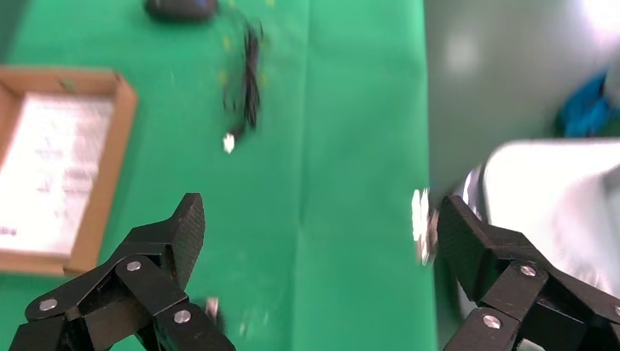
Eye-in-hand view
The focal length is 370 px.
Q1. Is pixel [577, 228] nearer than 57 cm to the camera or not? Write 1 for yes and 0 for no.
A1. 1

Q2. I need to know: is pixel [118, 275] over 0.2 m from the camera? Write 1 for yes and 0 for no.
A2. 0

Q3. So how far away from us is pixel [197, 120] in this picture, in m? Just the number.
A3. 0.459

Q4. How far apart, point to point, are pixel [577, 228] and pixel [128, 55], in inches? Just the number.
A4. 22.7

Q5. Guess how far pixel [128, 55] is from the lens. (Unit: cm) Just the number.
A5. 49.4

